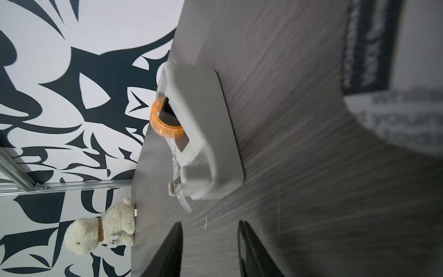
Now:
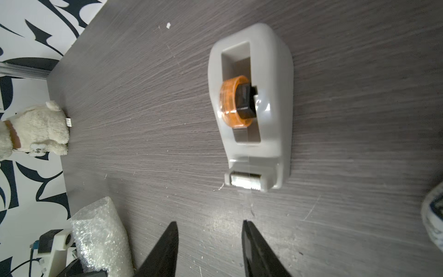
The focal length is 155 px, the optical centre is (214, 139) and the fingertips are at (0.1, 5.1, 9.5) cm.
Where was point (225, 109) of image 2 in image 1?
[158, 126]
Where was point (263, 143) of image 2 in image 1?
[191, 141]
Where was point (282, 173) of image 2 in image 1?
[214, 162]
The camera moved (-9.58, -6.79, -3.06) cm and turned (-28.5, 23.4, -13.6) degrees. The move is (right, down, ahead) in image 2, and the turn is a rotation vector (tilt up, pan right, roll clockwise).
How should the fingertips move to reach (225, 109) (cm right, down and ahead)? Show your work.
Match in image 1: (158, 126)
Lens distortion: small
With the camera's turn undone = (158, 126) rotated by (28.5, -23.4, 13.6) degrees = (57, -19)
Disparity in x = 57 − 225 = -168 px
Pixels from centre = 57 − 214 = -157 px
Depth = (focal length × move right − pixels from centre × move ahead) / disparity = (155 × (-9.58) − (-157) × (-3.06)) / (-168) = (-1484.9 − 480.42) / (-168) = -1965.32 / (-168) = 11.7 cm
Right of the camera ≈ 0.9 cm
Down from the camera ≈ -2.1 cm
Offset = (right, down, depth) − fingertips = (0.9, -2.1, 11.7) − (0.1, 5.1, 9.5) = (0.8, -7.2, 2.2) cm
If I closed now, would that point be between the fingertips? no
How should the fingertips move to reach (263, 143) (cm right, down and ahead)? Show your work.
Match in image 1: (191, 141)
Lens distortion: small
With the camera's turn undone = (191, 141) rotated by (28.5, -23.4, 13.6) degrees = (119, 32)
Disparity in x = 119 − 263 = -144 px
Pixels from centre = 119 − 214 = -95 px
Depth = (focal length × move right − pixels from centre × move ahead) / disparity = (155 × (-9.58) − (-95) × (-3.06)) / (-144) = (-1484.9 − 290.7) / (-144) = -1775.6 / (-144) = 12.3 cm
Right of the camera = (x − centre x) × depth / focal length = (263 − 214) × 12.3 / 155 = 3.9 cm
Down from the camera = (y − centre y) × depth / focal length = (143 − 139) × 12.3 / 155 = 0.3 cm
Offset = (right, down, depth) − fingertips = (3.9, 0.3, 12.3) − (0.1, 5.1, 9.5) = (3.8, -4.8, 2.8) cm
If I closed now, would that point be between the fingertips? no
